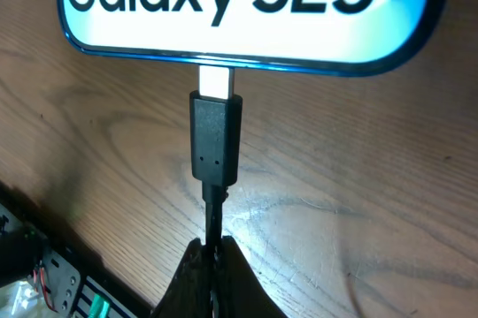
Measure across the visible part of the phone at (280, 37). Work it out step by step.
True size ≈ 7.1 cm
Endpoints: (67, 37), (427, 37)
Size in the image = 427 - 67 = 360 px
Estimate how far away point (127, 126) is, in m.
0.337
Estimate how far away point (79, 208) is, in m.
0.372
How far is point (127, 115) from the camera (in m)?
0.336
